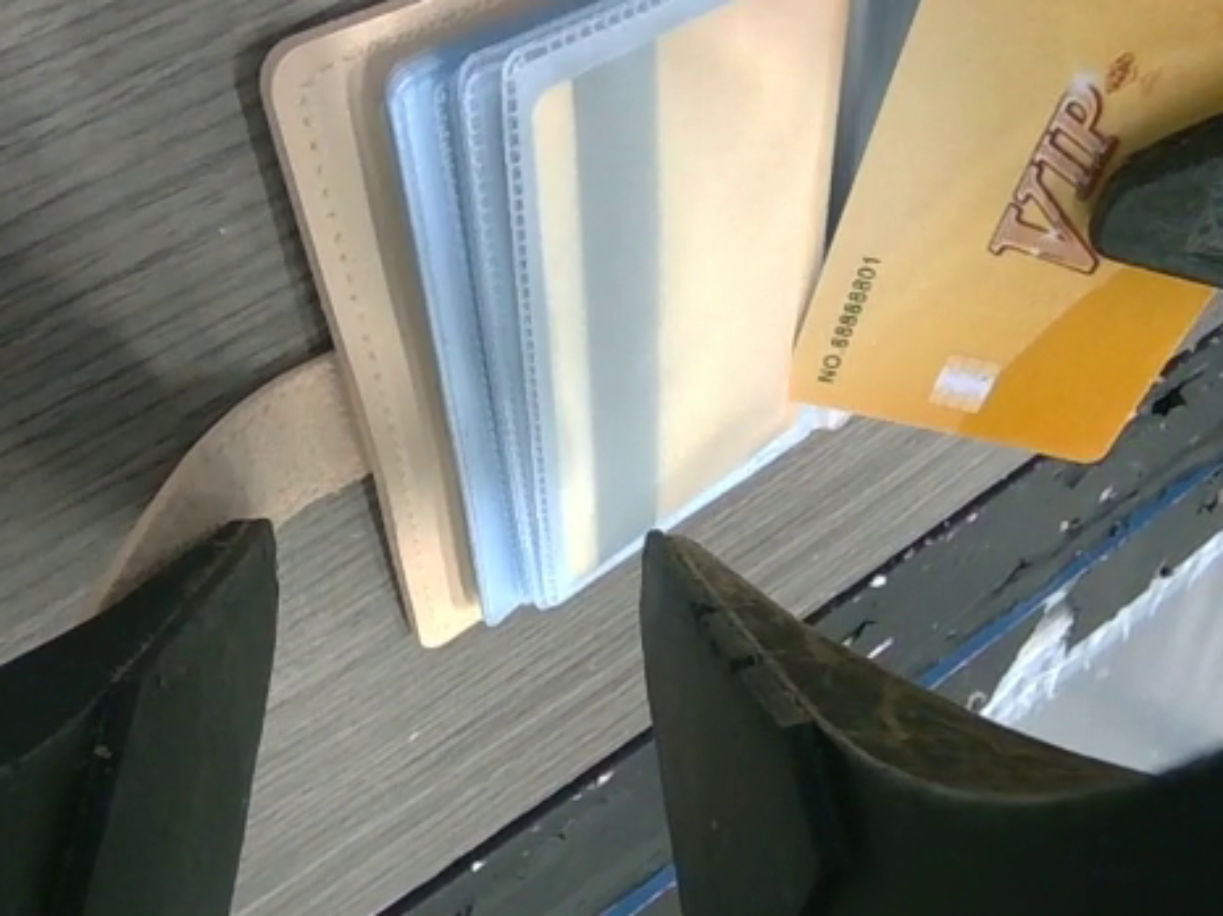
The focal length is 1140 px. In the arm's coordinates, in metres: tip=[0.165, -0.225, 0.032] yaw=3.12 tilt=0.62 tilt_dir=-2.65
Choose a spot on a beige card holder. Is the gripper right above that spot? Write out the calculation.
Beige card holder: at (345, 411)
Spot straight below the gripper: (390, 485)
Offset right in the image: about -0.005 m
Offset up in the image: about 0.013 m
Image right, in the arm's axes = (cos(yaw), sin(yaw)) = (cos(3.12), sin(3.12)) = (-1.000, 0.022)
Image up, in the arm's axes = (-sin(yaw), cos(yaw)) = (-0.022, -1.000)
Move = offset right * image right + offset up * image up = -0.005 * (-1.000, 0.022) + 0.013 * (-0.022, -1.000) = (0.005, -0.013) m
Goal = tip + move = (0.165, -0.225) + (0.005, -0.013) = (0.170, -0.238) m
Length of the move = sqrt(0.005^2 + (-0.013)^2) = 0.014 m
Lined up (within 0.02 m)? 0.014 < 0.02, so yes
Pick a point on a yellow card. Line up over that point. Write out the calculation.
Yellow card: at (1111, 17)
Spot straight below the gripper: (390, 485)
Offset right in the image: about 0.090 m
Offset up in the image: about 0.060 m
Image right, in the arm's axes = (cos(yaw), sin(yaw)) = (cos(3.12), sin(3.12)) = (-1.000, 0.022)
Image up, in the arm's axes = (-sin(yaw), cos(yaw)) = (-0.022, -1.000)
Move = offset right * image right + offset up * image up = 0.090 * (-1.000, 0.022) + 0.060 * (-0.022, -1.000) = (-0.091, -0.058) m
Goal = tip + move = (0.165, -0.225) + (-0.091, -0.058) = (0.074, -0.283) m
Length of the move = sqrt((-0.091)^2 + (-0.058)^2) = 0.108 m
Lined up to begin with (within 0.02 m)? 0.108 >= 0.02, so no
